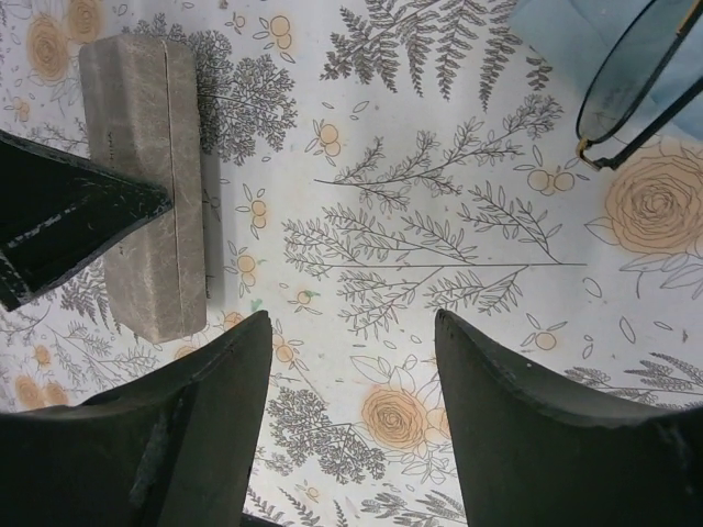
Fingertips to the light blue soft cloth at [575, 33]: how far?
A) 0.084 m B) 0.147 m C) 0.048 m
B)
